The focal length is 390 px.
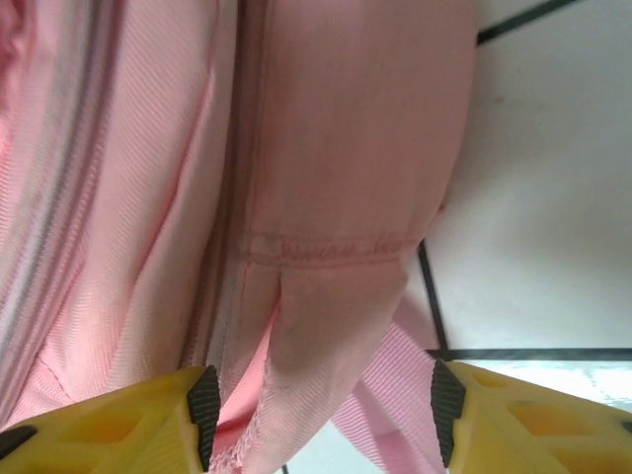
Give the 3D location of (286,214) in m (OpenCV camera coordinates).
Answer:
(-0.007, -0.006, 0.096)

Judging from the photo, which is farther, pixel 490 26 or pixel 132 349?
pixel 490 26

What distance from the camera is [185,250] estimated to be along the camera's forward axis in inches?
3.55

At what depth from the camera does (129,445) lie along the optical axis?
0.190 feet

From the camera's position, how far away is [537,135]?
113 mm

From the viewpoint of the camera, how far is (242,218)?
0.313 ft

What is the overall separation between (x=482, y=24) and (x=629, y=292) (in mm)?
88

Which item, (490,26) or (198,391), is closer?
(198,391)

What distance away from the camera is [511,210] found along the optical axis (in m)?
0.120

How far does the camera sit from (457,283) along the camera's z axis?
13.4 centimetres

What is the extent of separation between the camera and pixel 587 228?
0.110 metres

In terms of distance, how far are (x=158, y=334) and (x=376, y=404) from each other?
10.6cm

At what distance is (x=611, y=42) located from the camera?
0.330 ft

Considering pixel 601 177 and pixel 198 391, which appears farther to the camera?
pixel 601 177

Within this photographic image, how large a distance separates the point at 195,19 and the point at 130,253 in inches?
2.10

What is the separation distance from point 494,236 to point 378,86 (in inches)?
2.45

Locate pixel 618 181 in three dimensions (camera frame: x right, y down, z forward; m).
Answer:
(0.082, -0.016, 0.105)
